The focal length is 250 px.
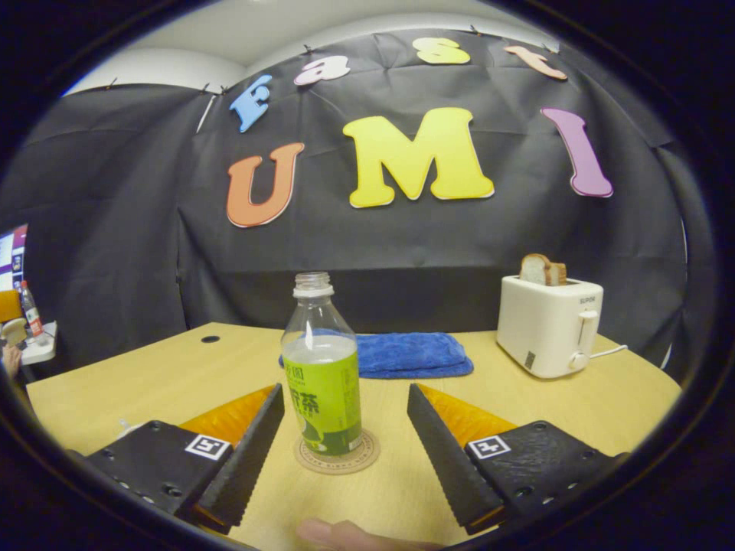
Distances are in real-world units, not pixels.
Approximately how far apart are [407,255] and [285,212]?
400 millimetres

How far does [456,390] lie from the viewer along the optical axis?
1.008 feet

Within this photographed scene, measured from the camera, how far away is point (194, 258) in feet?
2.890

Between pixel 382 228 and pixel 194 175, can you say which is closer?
pixel 382 228

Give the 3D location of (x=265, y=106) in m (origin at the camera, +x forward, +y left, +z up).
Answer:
(0.764, 0.426, 0.855)

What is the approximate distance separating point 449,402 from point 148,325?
117.8cm

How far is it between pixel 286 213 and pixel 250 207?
17.7 centimetres

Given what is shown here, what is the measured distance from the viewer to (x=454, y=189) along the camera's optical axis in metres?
0.519

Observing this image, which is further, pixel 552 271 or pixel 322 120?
pixel 322 120

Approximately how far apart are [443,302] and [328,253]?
327 mm

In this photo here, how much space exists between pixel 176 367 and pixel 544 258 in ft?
2.511

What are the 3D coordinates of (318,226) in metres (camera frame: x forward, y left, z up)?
(0.656, 0.132, 0.152)

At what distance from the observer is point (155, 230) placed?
78.6 cm

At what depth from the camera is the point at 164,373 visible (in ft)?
1.098

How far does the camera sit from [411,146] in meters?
0.553

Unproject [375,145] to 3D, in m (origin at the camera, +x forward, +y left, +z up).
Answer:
(0.589, -0.029, 0.407)

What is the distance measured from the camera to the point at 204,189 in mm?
865

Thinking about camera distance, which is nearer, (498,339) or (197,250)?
(498,339)

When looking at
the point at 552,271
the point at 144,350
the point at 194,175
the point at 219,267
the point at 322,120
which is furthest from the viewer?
the point at 194,175

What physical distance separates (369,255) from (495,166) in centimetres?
40.9

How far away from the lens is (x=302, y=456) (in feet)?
0.586

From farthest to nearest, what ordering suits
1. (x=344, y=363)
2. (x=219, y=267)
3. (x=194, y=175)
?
(x=194, y=175) > (x=219, y=267) > (x=344, y=363)

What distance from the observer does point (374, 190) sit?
23.46 inches
